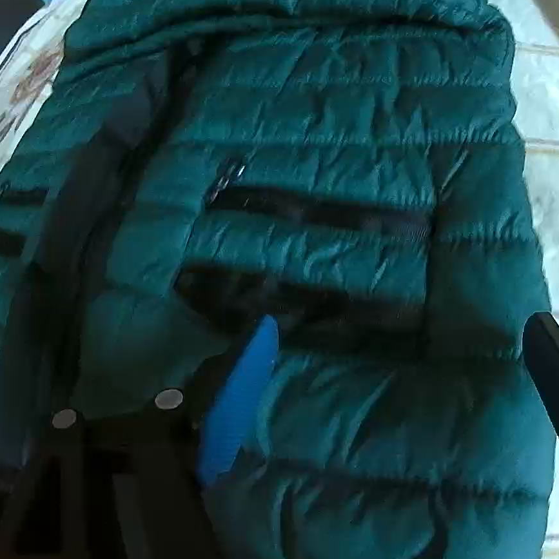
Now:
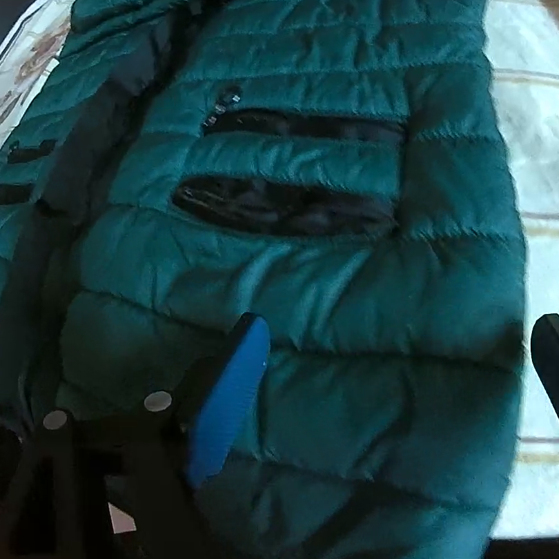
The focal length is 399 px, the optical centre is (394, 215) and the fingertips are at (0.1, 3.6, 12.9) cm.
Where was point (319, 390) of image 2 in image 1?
[347, 515]
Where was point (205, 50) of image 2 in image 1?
[205, 103]
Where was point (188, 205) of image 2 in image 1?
[193, 296]
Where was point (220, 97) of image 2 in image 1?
[222, 168]
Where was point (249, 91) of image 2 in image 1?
[255, 162]
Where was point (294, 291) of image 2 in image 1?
[316, 412]
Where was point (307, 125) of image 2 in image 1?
[321, 212]
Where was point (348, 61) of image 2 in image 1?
[366, 131]
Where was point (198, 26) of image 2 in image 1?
[198, 69]
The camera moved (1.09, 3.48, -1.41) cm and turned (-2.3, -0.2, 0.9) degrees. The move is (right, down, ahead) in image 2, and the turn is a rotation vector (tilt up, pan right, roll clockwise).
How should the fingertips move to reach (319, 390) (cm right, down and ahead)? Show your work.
In image 1: (347, 515)
Lens distortion: too large to triangulate
Depth ≈ 11.5 cm
Right of the camera ≈ -2.4 cm
Down from the camera ≈ 5.5 cm
From the fingertips = (right, down, depth) - fingertips = (-2.4, 5.5, 11.5) - (0.1, 3.6, 12.9) = (-2.5, 1.9, -1.4) cm
Is that point where the fingertips would close? maybe
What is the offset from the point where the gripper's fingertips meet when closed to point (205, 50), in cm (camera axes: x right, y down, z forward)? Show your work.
In image 1: (205, 103)
Lens distortion: too large to triangulate
Depth ≈ 22.9 cm
Right of the camera ≈ -12.6 cm
Down from the camera ≈ -11.0 cm
From the fingertips = (right, down, depth) - fingertips = (-12.6, -11.0, 22.9) - (0.1, 3.6, 12.9) = (-12.7, -14.6, 10.0) cm
Is that point where the fingertips would close? no
